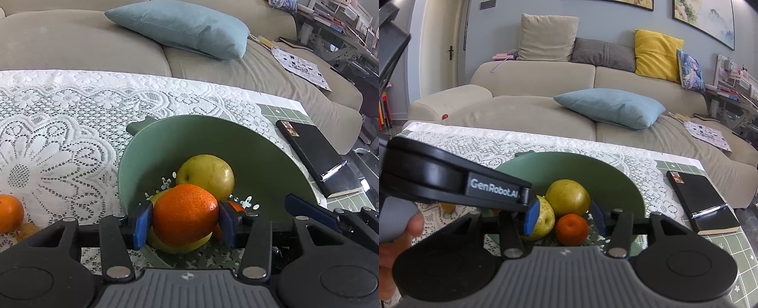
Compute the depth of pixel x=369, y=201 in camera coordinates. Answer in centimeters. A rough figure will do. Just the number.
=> 40
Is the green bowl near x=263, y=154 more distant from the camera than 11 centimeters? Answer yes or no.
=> Yes
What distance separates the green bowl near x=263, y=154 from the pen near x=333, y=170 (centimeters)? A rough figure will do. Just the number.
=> 23
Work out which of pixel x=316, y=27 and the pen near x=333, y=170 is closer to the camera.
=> pen near x=333, y=170
